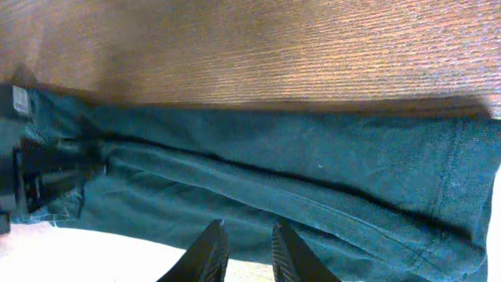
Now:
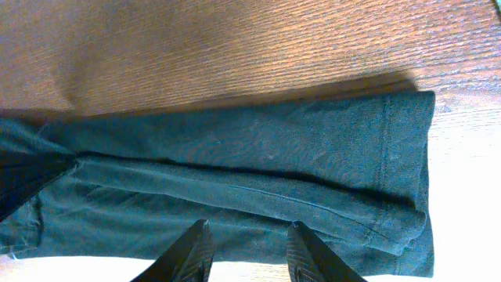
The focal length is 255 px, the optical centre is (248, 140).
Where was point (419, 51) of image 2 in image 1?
[499, 77]
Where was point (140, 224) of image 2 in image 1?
[176, 213]
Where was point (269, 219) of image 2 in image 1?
[308, 228]
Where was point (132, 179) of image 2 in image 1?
[175, 169]
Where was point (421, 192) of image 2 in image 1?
[481, 225]
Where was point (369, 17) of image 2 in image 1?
[447, 36]
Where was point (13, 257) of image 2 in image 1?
[54, 224]
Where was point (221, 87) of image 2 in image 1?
[276, 90]
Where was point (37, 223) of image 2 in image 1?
[80, 197]
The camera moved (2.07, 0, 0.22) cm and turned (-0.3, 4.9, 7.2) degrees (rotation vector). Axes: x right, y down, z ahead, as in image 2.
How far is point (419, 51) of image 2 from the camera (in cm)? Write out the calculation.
Same point in image 1: (499, 77)
Lens distortion: small
Without the rotation = (499, 77) rotated by (0.3, -4.9, -7.2) degrees = (451, 53)
Parallax in x = 451 - 419 = 32 px
Pixels from centre = 451 - 248 = 203 px
Depth = (focal length · move right - pixels from centre · move ahead) / parallax = (255 · 2.07 - 203 · 0.22) / 32 = (527.85 - 44.66) / 32 = 483.19 / 32 = 15.1 cm
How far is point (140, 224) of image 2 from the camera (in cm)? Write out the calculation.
Same point in image 1: (176, 213)
Lens distortion: small
Without the rotation = (176, 213) rotated by (0.3, -4.9, -7.2) degrees = (162, 224)
Parallax in x = 162 - 140 = 22 px
Pixels from centre = 162 - 248 = -86 px
Depth = (focal length · move right - pixels from centre · move ahead) / parallax = (255 · 2.07 - (-86) · 0.22) / 22 = (527.85 - (-18.92)) / 22 = 546.77 / 22 = 24.9 cm
